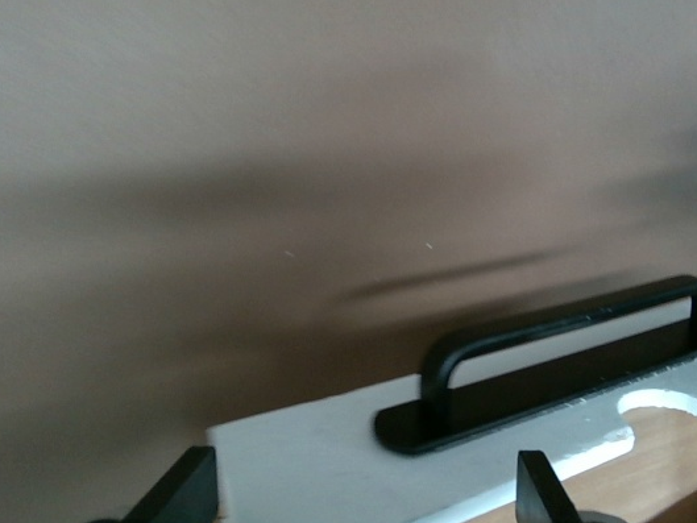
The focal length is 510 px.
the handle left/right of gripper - right
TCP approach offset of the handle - 6.3 cm
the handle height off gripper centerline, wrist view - 2.3 cm up
